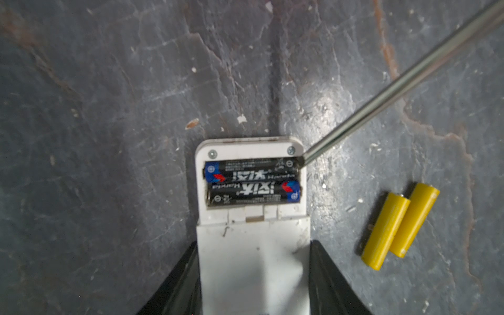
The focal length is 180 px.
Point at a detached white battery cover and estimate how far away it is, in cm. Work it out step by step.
Location: (254, 239)
Endpoints: (196, 228), (310, 225)
Span in the image = sqrt((310 - 196)**2 + (228 - 225)**2) = 114 px
Actual span ~ 5.4 cm
Distance = focal length * actual span / span in the image = 180 * 5.4 / 114 = 8.5 cm
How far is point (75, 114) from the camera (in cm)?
8.3
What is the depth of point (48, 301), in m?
0.092
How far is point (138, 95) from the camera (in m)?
0.085
